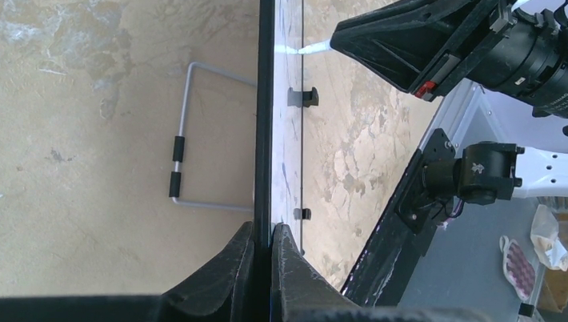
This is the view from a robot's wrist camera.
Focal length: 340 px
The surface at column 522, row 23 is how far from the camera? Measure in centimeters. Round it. Its depth is about 25 cm.
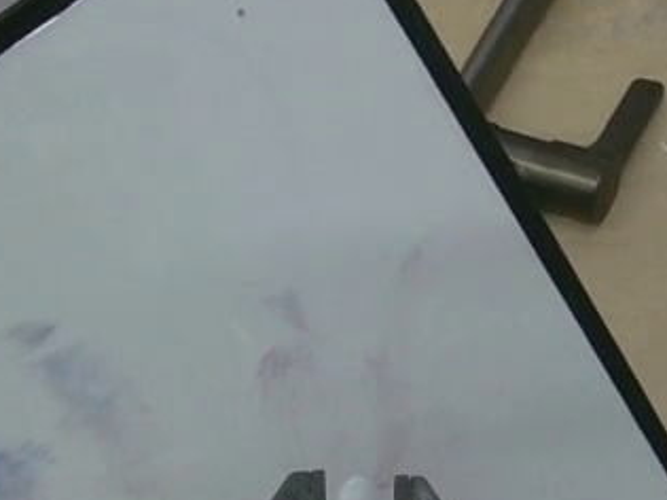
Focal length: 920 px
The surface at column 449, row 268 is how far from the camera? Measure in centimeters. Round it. Its depth is about 21 cm.
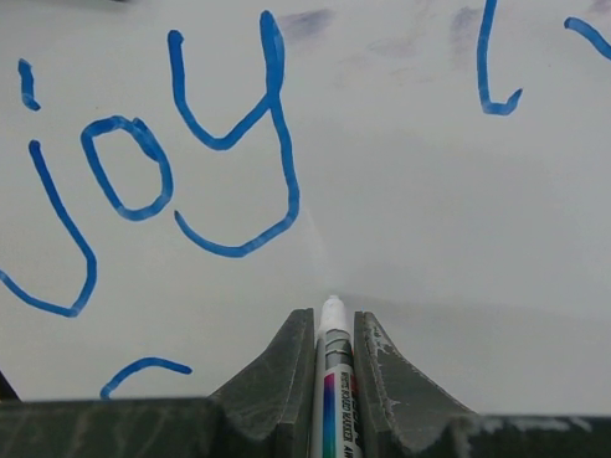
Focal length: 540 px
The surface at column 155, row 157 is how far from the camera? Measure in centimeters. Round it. Its depth is about 17 cm.
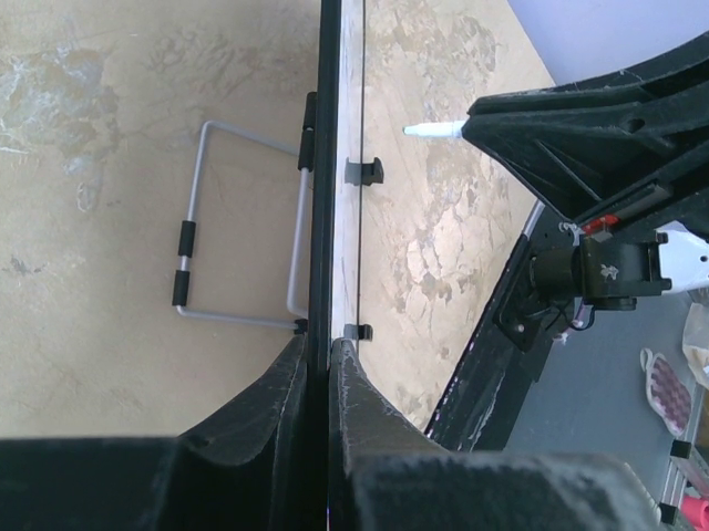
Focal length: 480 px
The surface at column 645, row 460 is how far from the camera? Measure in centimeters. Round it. Its depth is about 76 cm.
